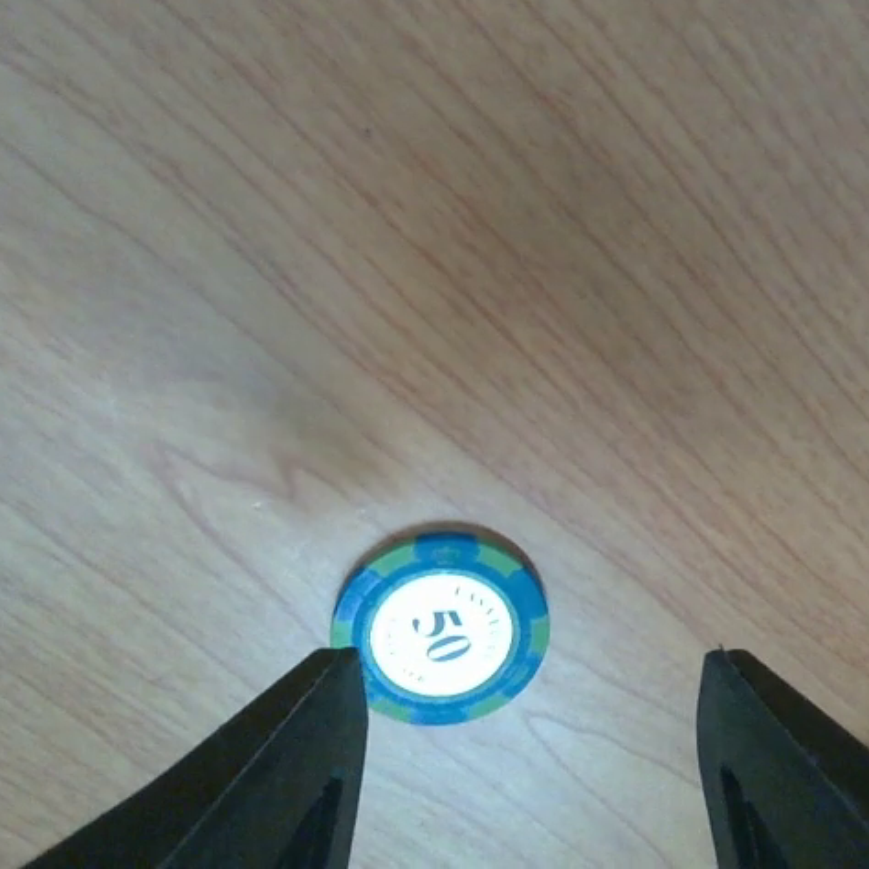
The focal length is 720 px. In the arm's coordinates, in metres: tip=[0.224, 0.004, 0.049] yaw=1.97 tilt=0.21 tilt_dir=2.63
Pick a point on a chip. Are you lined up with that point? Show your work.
Chip: pixel (444, 613)
Spot straight below the gripper: (501, 567)
Gap right in the image ~ -0.011 m
Gap up in the image ~ -0.007 m
Image right, in the arm's axes = (cos(yaw), sin(yaw)) = (cos(1.97), sin(1.97)) = (-0.389, 0.921)
Image up, in the arm's axes = (-sin(yaw), cos(yaw)) = (-0.921, -0.389)
Move = gap right * image right + gap up * image up = -0.011 * (-0.389, 0.921) + (-0.007) * (-0.921, -0.389) = (0.011, -0.007) m
Target = tip + move = (0.224, 0.004) + (0.011, -0.007) = (0.235, -0.003) m
Length of the move = sqrt(0.011**2 + (-0.007)**2) = 0.013 m
Lined up (within 0.02 m)? 0.013 < 0.02, so yes
